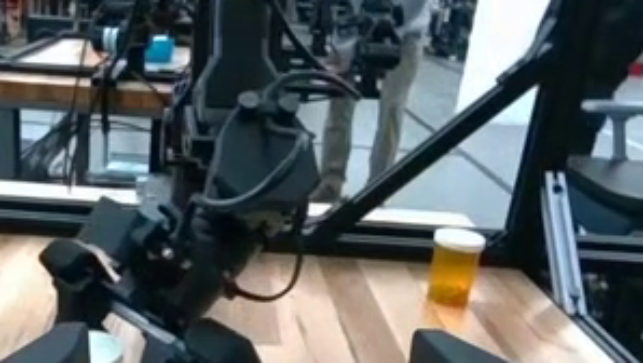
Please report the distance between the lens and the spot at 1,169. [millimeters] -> Around 1628 millimeters
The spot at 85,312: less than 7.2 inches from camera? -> Nope
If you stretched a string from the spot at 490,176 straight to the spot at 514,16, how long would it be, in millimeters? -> Around 843 millimeters
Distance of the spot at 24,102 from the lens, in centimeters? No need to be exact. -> Around 163 centimeters
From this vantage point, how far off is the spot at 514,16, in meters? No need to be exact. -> Around 3.89 meters
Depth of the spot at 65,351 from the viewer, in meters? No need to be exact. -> Around 0.09 meters
